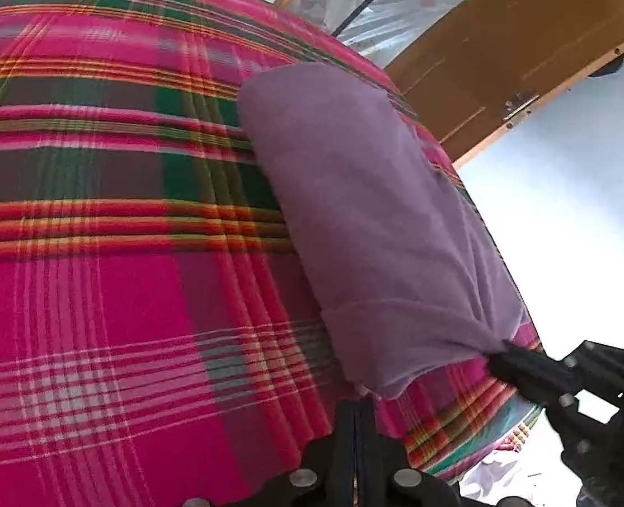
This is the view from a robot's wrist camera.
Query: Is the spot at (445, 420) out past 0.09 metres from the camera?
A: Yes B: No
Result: A: Yes
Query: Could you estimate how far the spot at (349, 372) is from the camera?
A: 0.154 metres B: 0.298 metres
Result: A: 0.154 metres
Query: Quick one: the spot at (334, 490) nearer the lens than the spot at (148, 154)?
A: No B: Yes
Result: B: Yes
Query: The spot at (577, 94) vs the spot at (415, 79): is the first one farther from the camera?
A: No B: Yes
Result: A: No
